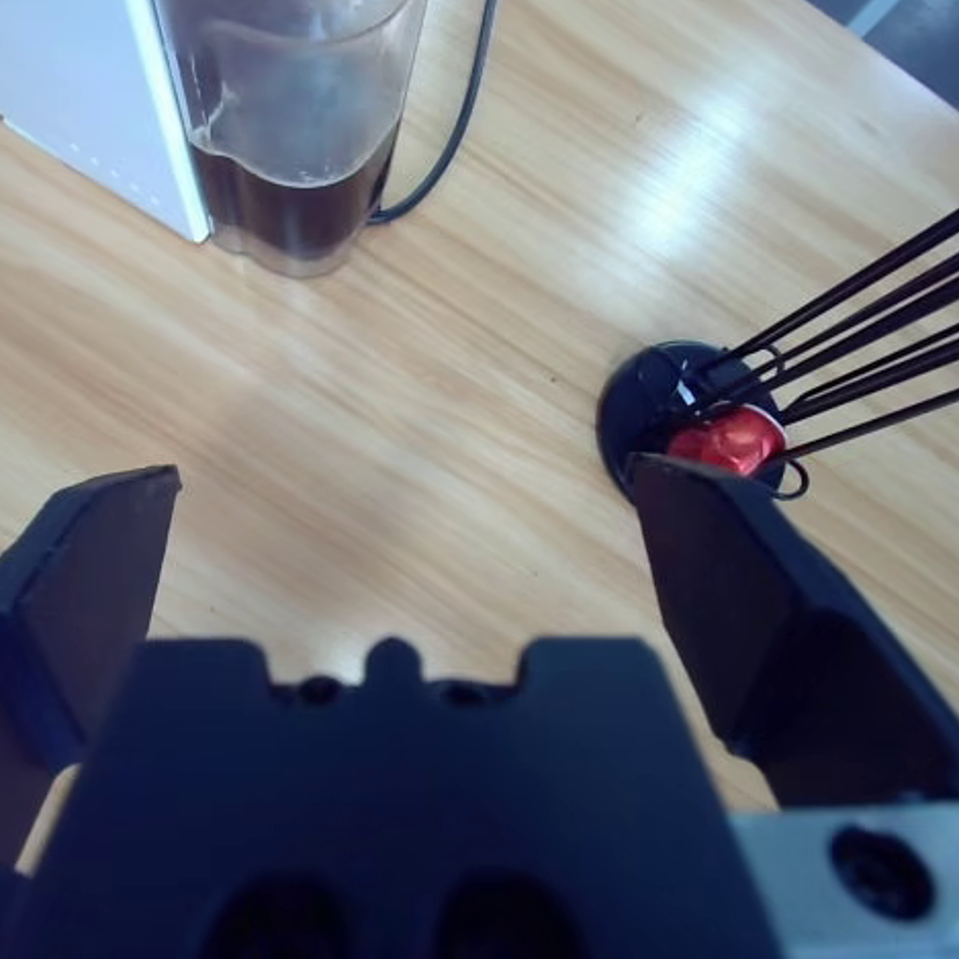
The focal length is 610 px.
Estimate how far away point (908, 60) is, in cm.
136.2
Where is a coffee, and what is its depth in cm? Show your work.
Location: (299, 227)
Edge pixels: (207, 208), (377, 201)
Size in the image = sqrt((377 - 207)^2 + (208 - 201)^2) = 170 px
Real size ≈ 8.4 cm
Distance from the camera = focal length * real size / size in the image = 610 * 8.4 / 170 = 30.1 cm
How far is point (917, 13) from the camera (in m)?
1.287
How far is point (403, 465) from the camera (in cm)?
31.9
